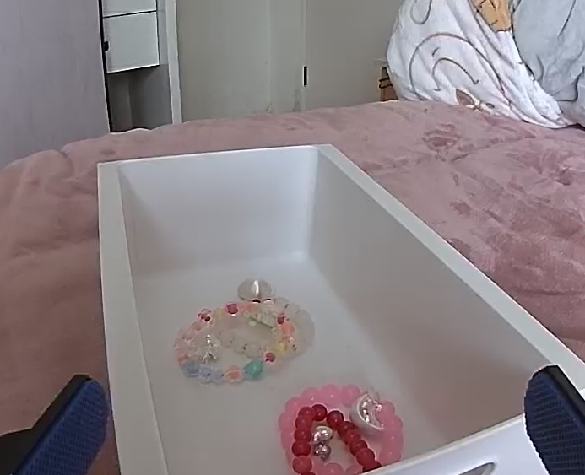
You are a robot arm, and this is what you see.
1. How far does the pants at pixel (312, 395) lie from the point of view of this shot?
The camera can't see the pants from here.
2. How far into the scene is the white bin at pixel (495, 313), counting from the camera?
The white bin at pixel (495, 313) sits about 22.4 cm away.
